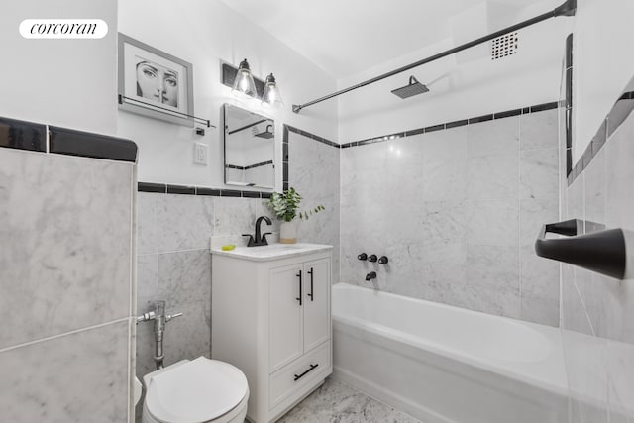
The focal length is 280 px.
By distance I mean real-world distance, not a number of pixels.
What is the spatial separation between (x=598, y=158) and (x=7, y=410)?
2.39ft

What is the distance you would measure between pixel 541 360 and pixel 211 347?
1.92 m

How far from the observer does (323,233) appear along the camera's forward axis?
266cm

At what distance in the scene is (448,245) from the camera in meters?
2.22

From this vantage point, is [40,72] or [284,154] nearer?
[40,72]

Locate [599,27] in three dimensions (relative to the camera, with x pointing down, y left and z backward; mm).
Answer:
(-258, -396, -387)

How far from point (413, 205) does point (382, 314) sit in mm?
1017

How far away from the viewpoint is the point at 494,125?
2031 mm

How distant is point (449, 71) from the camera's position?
2.26 meters

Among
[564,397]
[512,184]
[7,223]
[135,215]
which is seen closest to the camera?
[7,223]

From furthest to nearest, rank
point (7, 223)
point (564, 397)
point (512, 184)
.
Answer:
point (512, 184)
point (564, 397)
point (7, 223)

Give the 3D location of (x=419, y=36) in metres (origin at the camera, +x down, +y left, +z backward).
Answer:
(-1.41, -0.83, -2.23)

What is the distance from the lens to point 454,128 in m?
2.21

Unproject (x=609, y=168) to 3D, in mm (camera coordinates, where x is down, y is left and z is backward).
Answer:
(-37, -253, -239)

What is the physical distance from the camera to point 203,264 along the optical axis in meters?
1.69

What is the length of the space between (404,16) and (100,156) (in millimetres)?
2296

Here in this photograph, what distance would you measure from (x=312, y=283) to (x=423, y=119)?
168 centimetres

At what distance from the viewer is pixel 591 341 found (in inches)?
14.9

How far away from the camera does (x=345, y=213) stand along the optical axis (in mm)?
2857

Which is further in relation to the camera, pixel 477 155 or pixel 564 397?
pixel 477 155

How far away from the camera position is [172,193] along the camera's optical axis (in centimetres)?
156

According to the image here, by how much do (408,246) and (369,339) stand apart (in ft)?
3.02

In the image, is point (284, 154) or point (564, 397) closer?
point (564, 397)
